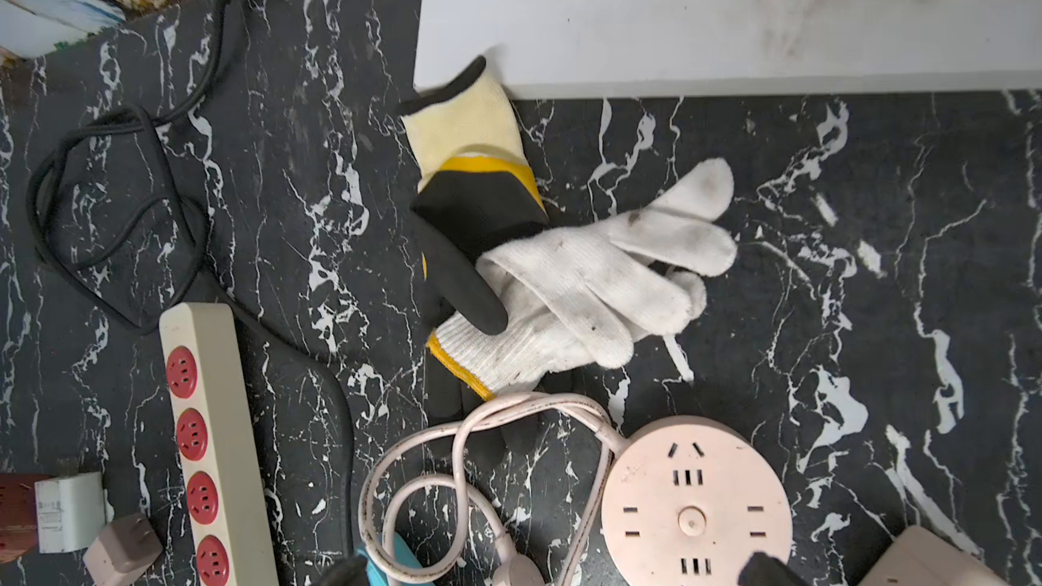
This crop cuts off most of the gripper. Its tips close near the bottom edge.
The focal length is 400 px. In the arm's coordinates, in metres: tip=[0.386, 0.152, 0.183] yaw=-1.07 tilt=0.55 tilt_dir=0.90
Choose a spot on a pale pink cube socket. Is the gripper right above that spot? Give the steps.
Pale pink cube socket: pixel (121, 552)
Where the gripper would land: (619, 453)
Error right in the image ≈ -0.405 m
Error up in the image ≈ -0.096 m
Image right, in the arm's axes = (cos(yaw), sin(yaw)) = (cos(-1.07), sin(-1.07)) = (0.480, -0.877)
Image up, in the arm's axes = (-sin(yaw), cos(yaw)) = (0.877, 0.480)
Move = error right × image right + error up × image up = -0.405 × (0.480, -0.877) + (-0.096) × (0.877, 0.480) = (-0.279, 0.309) m
Goal = tip + move = (0.386, 0.152) + (-0.279, 0.309) = (0.107, 0.461) m
Length of the move = √((-0.279)² + 0.309²) = 0.416 m
Lined up (within 0.02 m)? 0.416 ≥ 0.02, so no
